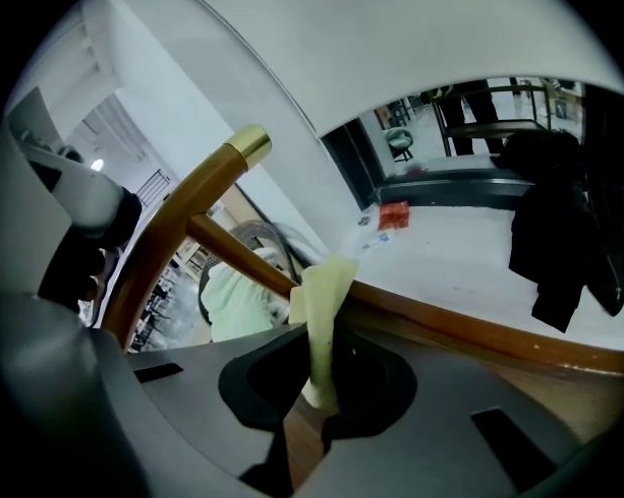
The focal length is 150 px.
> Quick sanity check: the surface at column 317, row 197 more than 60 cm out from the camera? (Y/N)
N.
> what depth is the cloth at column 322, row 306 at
9.0 cm.
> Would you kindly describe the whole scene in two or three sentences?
A gripper with black fingertips is holding a pale yellow, soft-looking strip beside a brown wooden frame. A pale green cloth lies in a basket on the left, while a small red item and a dark fabric item rest on a white surface on the right. The background shows an indoor space with white walls and some furniture.
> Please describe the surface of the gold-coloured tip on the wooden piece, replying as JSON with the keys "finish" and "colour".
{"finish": "smooth and shiny", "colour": "gold"}
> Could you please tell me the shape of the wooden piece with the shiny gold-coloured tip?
It is a long, rounded bar that bends in a gentle curve.
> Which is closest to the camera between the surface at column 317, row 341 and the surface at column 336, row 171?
The surface at column 317, row 341.
